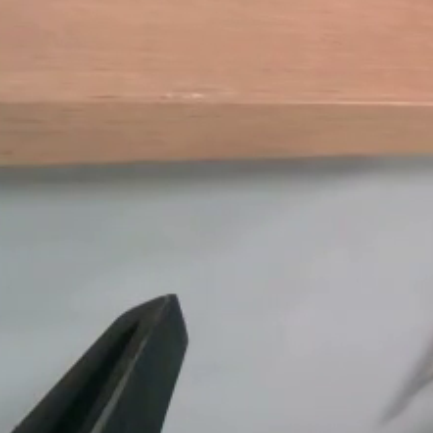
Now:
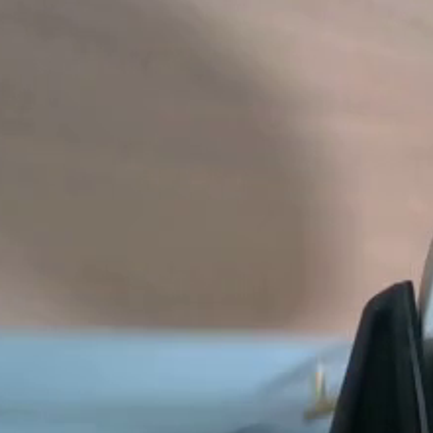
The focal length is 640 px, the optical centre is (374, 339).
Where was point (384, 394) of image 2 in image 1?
on the gripper
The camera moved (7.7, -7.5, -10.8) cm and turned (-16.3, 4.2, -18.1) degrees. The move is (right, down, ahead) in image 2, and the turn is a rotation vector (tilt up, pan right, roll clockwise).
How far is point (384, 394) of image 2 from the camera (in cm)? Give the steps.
In image 1: it moves with the camera, so can't triangulate
Estimated depth ≈ 9.1 cm
